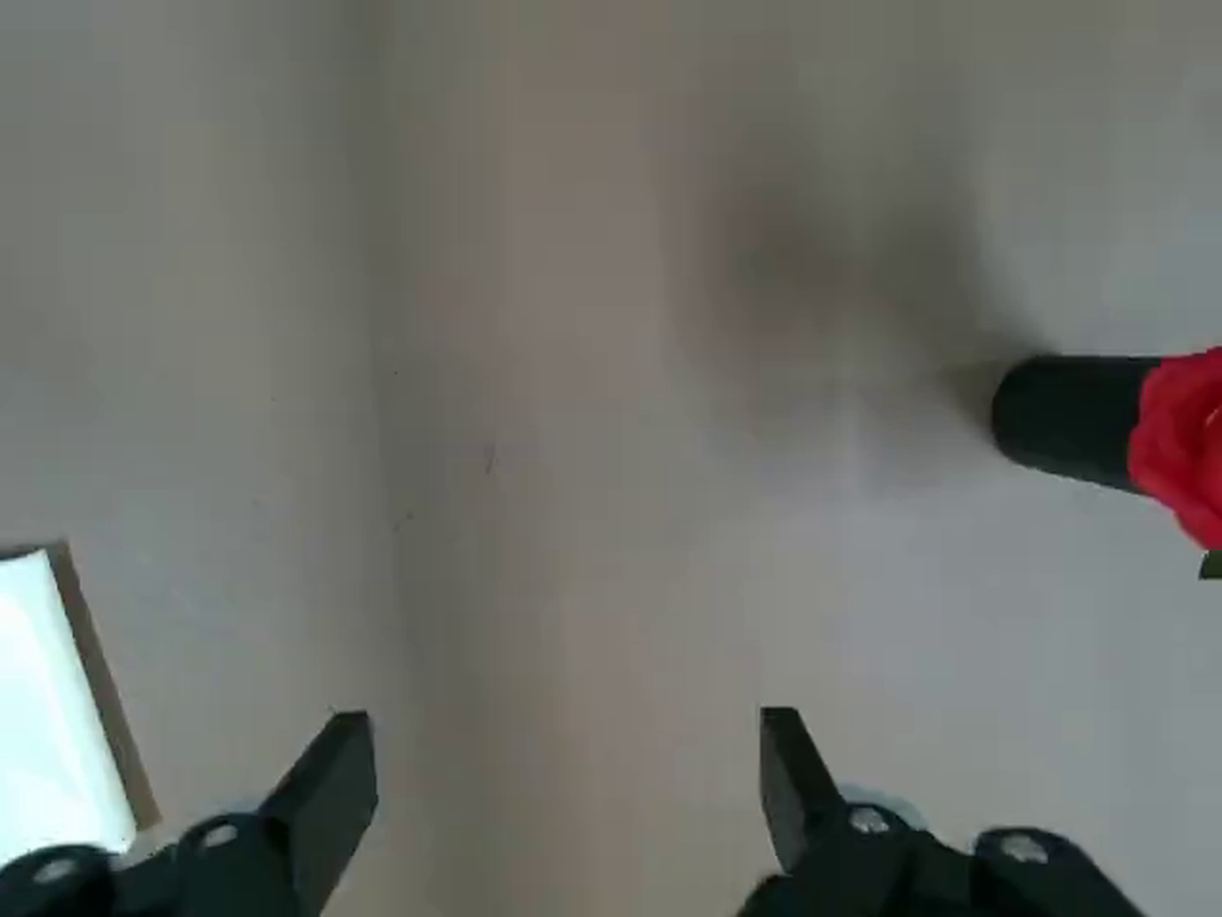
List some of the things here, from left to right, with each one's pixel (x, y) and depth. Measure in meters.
- black cylindrical vase: [1066, 417], 0.512 m
- red artificial rose: [1175, 447], 0.310 m

